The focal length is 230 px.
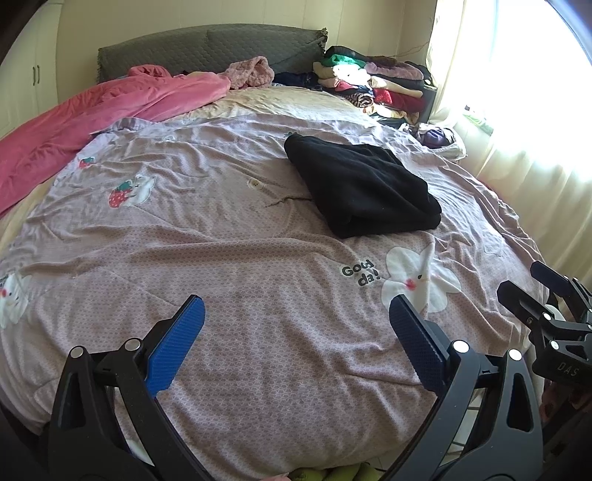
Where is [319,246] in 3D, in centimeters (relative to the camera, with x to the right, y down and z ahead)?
(2.7, 1.2, 25.6)

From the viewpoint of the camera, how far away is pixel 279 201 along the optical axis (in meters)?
0.327

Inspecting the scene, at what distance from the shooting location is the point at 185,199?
0.310m

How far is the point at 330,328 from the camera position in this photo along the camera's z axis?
196 mm

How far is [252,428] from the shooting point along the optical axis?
12.7 centimetres

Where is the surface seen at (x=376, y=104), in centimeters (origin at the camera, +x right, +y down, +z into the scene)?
(64.8, -104.3, 150.7)

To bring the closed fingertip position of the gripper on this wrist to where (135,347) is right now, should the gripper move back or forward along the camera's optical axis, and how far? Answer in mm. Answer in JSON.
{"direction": "back", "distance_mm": 71}

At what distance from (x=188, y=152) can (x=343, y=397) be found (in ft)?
1.561

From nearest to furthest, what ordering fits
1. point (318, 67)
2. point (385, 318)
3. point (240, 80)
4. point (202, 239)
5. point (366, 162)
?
1. point (385, 318)
2. point (202, 239)
3. point (366, 162)
4. point (240, 80)
5. point (318, 67)

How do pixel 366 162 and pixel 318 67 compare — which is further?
pixel 318 67

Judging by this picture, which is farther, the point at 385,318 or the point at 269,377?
the point at 385,318

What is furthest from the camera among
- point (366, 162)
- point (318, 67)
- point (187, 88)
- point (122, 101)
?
point (318, 67)

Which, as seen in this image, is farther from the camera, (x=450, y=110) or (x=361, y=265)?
(x=450, y=110)

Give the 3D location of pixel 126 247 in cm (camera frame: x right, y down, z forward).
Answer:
(-20.2, 1.5, 21.8)

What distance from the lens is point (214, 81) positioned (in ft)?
3.015

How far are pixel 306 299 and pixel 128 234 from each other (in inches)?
9.12

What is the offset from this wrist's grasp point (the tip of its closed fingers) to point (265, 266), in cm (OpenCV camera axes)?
(-3.1, -0.2, 10.3)

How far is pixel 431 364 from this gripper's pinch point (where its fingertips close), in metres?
0.085

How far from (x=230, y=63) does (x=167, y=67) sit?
578mm

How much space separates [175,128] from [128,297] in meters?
0.547

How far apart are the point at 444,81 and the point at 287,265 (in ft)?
6.795

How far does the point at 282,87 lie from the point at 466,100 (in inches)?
60.02

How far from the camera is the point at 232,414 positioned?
132 millimetres

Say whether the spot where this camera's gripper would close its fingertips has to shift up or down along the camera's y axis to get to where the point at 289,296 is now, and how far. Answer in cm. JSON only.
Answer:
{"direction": "down", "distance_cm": 2.3}

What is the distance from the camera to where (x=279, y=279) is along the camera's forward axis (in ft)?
0.737

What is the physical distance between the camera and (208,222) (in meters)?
0.276

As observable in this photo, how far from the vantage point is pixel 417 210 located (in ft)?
0.956
